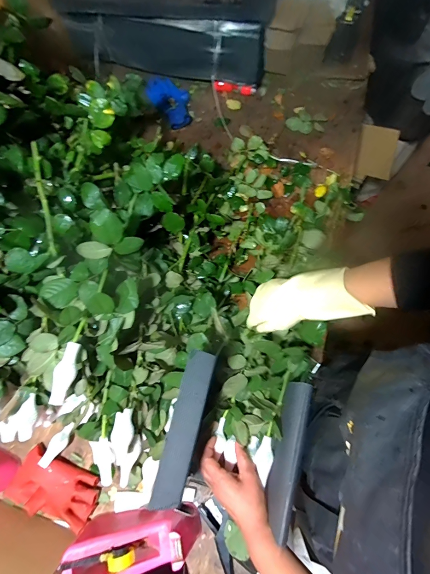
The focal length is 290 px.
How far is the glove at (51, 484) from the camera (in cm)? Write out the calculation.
Opposite edges: (18, 467), (93, 512)
Actual size: about 16.1 cm
Apparent size = sqrt((93 - 18)^2 + (512 - 467)^2) = 87 px
Depth = focal length * actual size / apparent size = 290 * 16.1 / 87 = 53.7 cm
